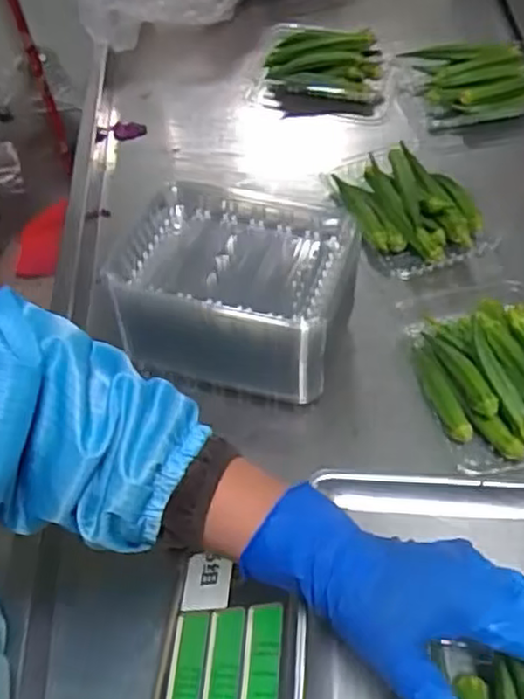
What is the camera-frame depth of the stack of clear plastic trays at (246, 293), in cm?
64.8
